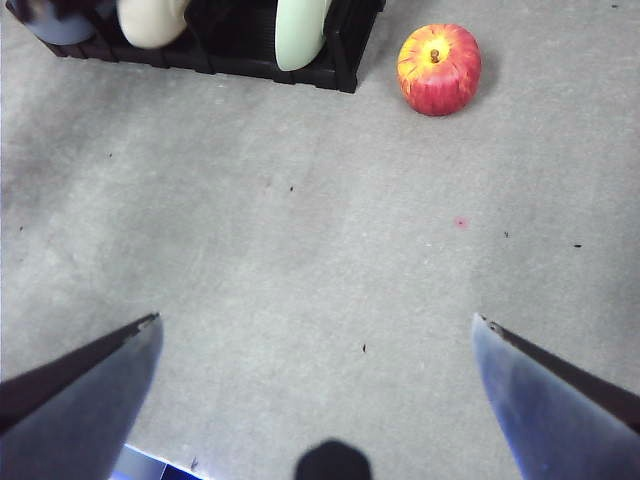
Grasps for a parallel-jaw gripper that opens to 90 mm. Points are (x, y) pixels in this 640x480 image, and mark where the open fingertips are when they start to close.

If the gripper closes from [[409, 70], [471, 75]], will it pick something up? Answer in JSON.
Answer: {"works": false, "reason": "too_narrow"}

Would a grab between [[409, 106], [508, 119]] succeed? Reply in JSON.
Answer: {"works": false, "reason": "slips"}

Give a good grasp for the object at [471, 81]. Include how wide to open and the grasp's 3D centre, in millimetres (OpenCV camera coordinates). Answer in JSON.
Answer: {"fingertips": [[387, 80], [492, 72]], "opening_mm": 89, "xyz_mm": [97, -142, 396]}

